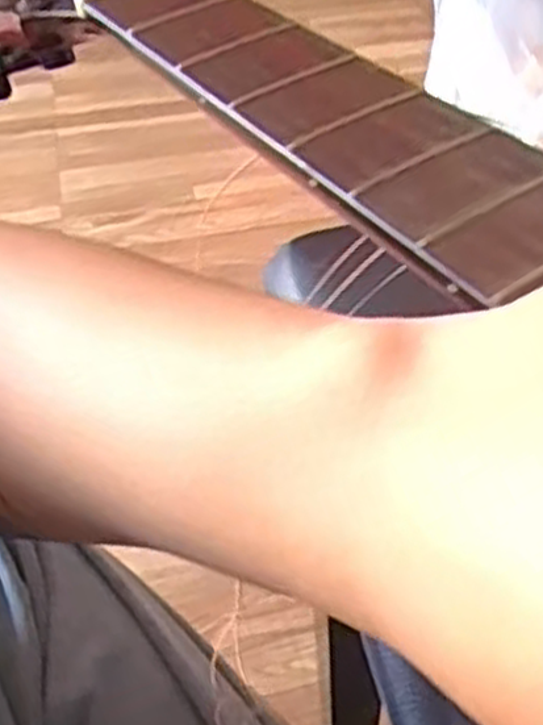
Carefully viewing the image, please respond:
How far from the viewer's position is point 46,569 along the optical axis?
0.61 m

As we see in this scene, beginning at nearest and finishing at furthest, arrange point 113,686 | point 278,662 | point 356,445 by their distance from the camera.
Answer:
point 356,445 < point 113,686 < point 278,662

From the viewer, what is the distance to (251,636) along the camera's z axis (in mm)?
797

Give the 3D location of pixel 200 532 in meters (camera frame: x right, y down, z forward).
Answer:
(-0.013, 0.033, 0.190)

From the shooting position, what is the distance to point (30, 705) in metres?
0.55

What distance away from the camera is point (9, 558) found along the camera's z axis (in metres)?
0.58

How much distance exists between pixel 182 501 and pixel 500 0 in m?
1.08

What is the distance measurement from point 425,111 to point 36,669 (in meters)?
0.42

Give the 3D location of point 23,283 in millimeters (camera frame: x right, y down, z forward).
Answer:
(-62, -20, 252)

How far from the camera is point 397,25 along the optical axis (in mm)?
1716

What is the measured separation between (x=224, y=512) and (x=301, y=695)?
620mm

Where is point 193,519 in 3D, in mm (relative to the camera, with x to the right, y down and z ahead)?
(-15, 30, 190)

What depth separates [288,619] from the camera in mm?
797

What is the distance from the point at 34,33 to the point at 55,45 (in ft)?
0.04

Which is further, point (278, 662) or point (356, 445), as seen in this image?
point (278, 662)

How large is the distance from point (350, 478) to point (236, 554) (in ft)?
0.12

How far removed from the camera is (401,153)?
245mm

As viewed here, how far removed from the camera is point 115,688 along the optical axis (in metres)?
0.58

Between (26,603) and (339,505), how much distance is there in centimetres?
45.3

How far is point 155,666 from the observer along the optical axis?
0.59 m

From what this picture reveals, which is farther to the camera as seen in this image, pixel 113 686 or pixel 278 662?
pixel 278 662

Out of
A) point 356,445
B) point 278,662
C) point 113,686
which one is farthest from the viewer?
point 278,662
